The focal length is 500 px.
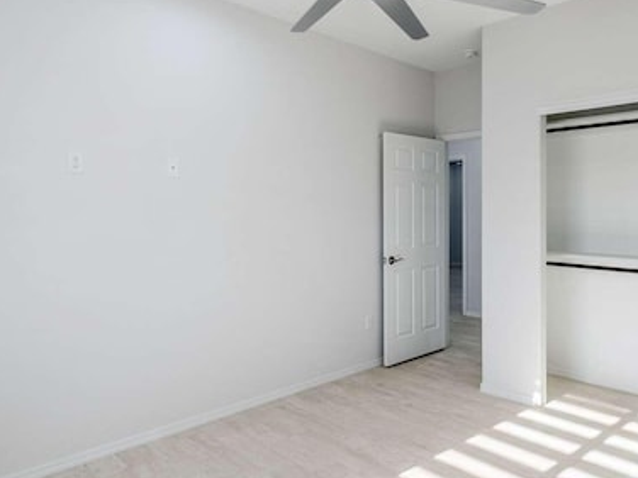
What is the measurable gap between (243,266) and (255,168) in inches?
27.5

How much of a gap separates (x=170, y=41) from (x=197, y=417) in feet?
7.87

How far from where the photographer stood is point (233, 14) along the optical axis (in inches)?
137

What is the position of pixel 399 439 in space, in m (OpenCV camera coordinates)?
(0.50, 1.20, 3.04)

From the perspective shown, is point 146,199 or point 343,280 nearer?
point 146,199

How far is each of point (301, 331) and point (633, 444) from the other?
2.37m

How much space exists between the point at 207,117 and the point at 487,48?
206cm

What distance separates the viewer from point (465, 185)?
21.4 feet

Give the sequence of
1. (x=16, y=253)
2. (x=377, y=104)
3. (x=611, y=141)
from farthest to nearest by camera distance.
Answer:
(x=377, y=104) > (x=611, y=141) > (x=16, y=253)

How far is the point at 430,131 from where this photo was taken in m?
4.83

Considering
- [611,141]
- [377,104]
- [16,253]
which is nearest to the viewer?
[16,253]

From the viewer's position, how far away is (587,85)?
9.87 ft

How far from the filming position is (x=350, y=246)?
4248 millimetres

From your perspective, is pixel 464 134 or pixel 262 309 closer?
pixel 262 309

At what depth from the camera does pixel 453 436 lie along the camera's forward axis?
303 cm

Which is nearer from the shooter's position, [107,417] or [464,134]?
[107,417]

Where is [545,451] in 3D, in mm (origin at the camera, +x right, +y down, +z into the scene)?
(1304, 1220, 2766)

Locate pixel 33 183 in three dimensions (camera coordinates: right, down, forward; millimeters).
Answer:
(-1443, -294, 2858)

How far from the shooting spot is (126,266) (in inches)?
125

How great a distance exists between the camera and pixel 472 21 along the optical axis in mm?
3443

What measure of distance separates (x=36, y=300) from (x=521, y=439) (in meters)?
2.81

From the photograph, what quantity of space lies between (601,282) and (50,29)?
13.1 feet

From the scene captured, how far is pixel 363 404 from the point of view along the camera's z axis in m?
3.63
